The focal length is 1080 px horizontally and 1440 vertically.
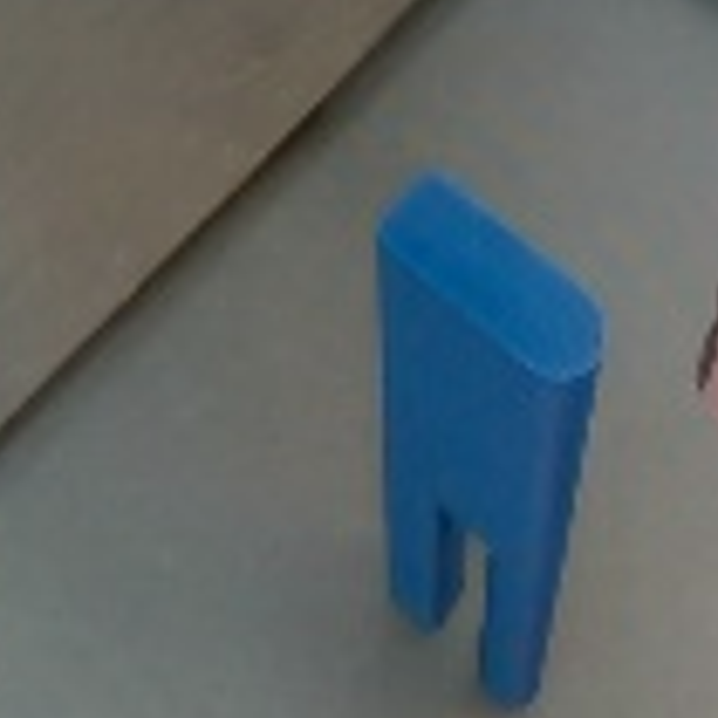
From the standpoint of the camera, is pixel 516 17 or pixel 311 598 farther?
pixel 516 17

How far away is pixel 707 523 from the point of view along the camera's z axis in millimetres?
262

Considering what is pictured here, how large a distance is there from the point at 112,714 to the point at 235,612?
0.03m

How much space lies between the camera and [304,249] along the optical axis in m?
0.30

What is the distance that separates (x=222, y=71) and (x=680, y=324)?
138 millimetres

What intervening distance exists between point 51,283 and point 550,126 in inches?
5.87

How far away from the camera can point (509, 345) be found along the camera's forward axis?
6.50 inches

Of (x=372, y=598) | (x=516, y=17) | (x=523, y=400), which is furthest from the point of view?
(x=516, y=17)

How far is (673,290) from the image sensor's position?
0.965 ft

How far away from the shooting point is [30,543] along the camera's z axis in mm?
266

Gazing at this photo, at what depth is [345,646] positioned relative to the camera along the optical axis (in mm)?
251

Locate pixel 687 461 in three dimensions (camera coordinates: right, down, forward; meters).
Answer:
(0.084, 0.020, 0.270)

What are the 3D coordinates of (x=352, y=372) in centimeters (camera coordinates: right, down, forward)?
(-0.1, 0.3, 28.5)

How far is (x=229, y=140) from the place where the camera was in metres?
0.30

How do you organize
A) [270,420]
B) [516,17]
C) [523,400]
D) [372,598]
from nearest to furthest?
[523,400], [372,598], [270,420], [516,17]

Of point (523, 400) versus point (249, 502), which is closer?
point (523, 400)

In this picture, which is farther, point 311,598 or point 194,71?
point 194,71

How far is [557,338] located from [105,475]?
0.15m

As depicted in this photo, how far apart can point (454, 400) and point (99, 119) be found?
0.14m

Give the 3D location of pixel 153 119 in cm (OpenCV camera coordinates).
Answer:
(-5.5, -4.9, 29.1)

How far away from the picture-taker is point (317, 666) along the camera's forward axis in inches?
9.83

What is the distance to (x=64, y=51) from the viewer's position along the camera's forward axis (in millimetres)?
278

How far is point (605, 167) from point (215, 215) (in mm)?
115
